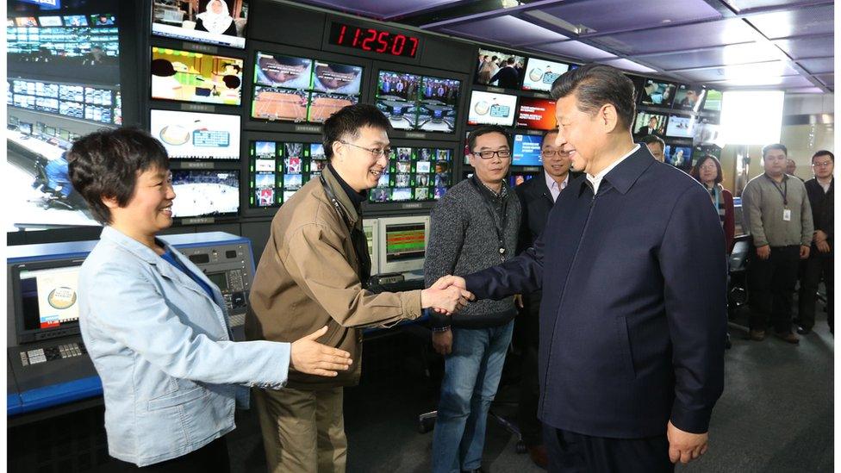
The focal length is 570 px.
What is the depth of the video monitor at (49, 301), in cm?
213.7
